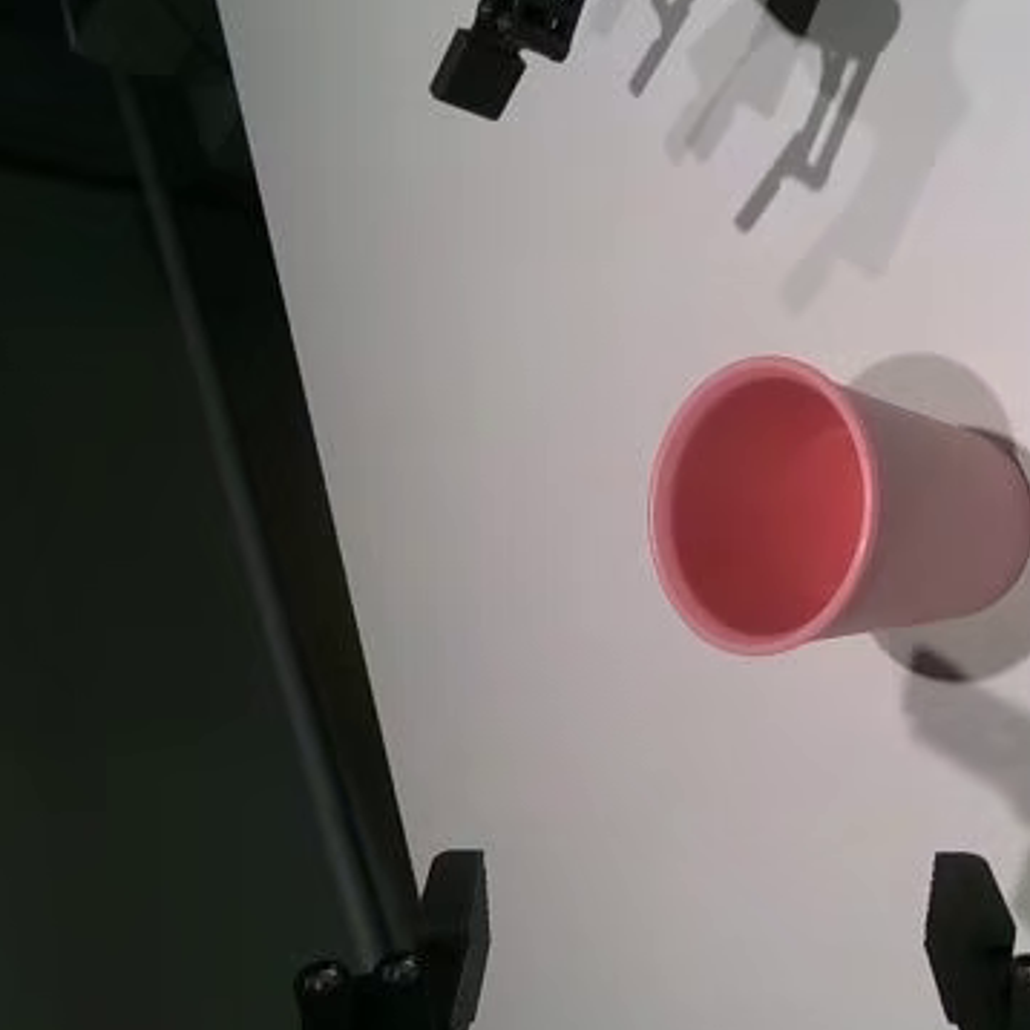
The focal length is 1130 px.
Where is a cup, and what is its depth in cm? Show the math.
Location: (821, 510)
Edge pixels: (651, 528), (1012, 455)
Size in pixels = √((1012 − 651)² + (528 − 455)²) = 368 px
Real size ≈ 9.6 cm
Depth = focal length × real size ÷ size in pixels = 1130 × 9.6 ÷ 368 = 29.5 cm
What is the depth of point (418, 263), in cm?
51.9
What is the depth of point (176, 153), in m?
1.279
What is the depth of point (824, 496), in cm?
30.3
